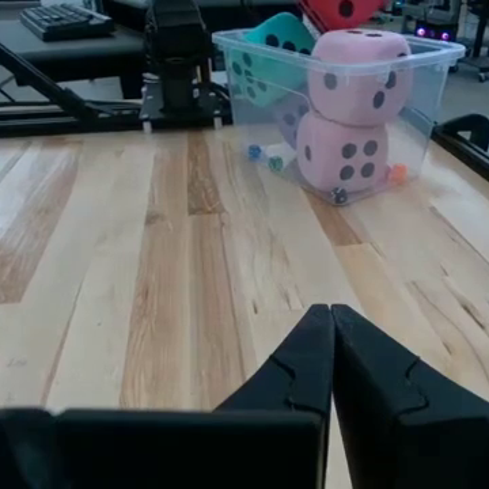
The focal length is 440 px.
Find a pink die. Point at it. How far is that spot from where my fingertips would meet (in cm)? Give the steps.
Where the fingertips would meet: pixel (331, 321), depth ≈ 10.9 cm
Pink die: pixel (340, 150), depth ≈ 45.7 cm
Ahead = object depth - fingertip depth = 45.7 - 10.9 = 34.8 cm
Right of the fingertips ≈ 4.3 cm
Down from the fingertips ≈ -11.8 cm
Distance = sqrt(ahead^2 + right^2 + down^2) = sqrt(34.8^2 + 4.3^2 + (-11.8)^2) = 37.0 cm
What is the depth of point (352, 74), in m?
0.381
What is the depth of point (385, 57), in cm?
39.8
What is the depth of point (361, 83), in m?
0.397
